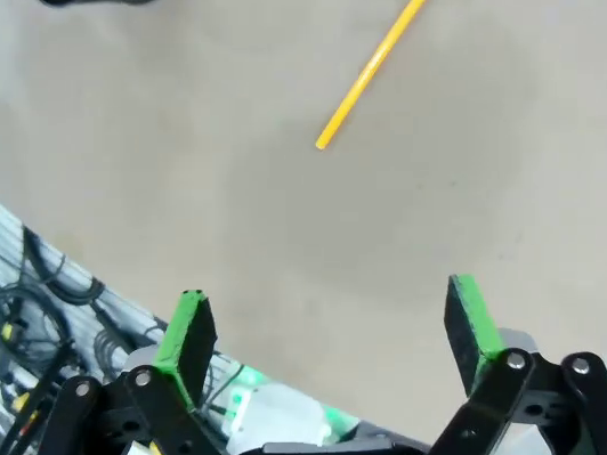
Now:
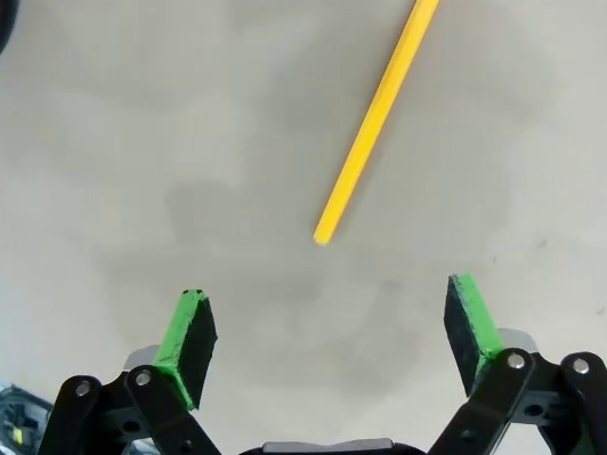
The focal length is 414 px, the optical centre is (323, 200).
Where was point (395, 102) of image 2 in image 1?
[373, 76]
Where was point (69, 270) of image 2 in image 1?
[152, 143]
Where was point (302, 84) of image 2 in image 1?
[327, 57]
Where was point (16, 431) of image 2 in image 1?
[7, 327]
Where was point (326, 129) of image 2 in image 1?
[334, 83]
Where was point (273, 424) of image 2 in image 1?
[251, 301]
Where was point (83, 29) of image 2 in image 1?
[217, 0]
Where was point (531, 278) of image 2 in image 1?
[445, 209]
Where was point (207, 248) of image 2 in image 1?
[250, 140]
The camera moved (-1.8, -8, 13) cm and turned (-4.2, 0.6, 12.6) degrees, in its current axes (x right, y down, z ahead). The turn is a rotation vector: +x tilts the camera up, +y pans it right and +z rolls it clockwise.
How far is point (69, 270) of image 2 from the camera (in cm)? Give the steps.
Match in image 1: (152, 143)
Lens distortion: too large to triangulate
Depth by eye ≈ 20.3 cm
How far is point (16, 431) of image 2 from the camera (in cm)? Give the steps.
Match in image 1: (7, 327)
Lens distortion: too large to triangulate
Depth by eye ≈ 52.6 cm
